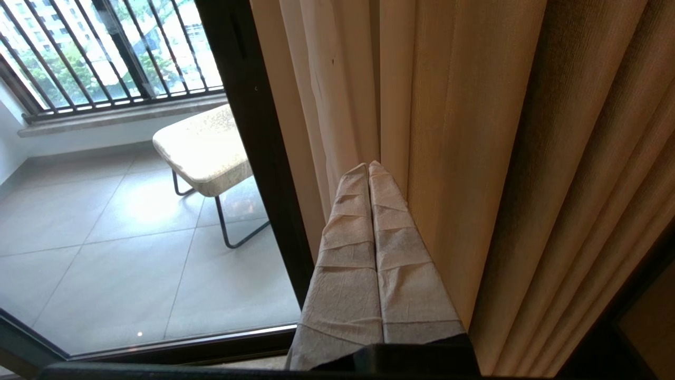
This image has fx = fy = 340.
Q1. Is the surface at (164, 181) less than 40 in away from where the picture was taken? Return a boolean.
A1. False

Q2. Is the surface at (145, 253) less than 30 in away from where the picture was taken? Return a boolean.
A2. False

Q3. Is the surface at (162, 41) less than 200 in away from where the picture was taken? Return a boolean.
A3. True

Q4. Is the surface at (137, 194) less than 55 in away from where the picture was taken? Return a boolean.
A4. False

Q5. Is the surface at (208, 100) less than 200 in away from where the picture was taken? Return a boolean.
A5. True

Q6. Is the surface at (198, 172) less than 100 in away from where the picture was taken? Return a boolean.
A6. True

